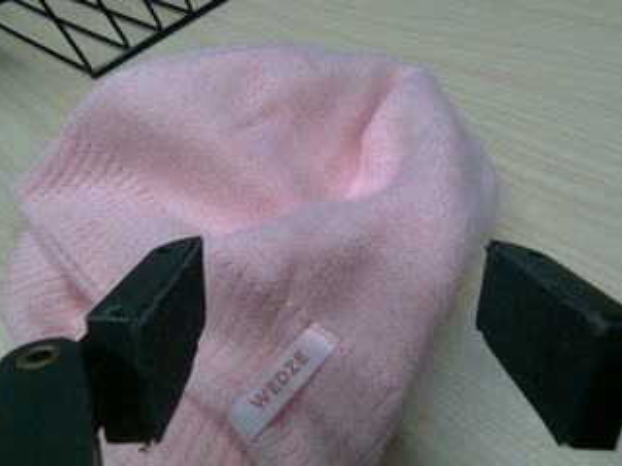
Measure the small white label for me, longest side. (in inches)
1.5 inches
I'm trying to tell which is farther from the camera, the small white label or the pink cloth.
The pink cloth
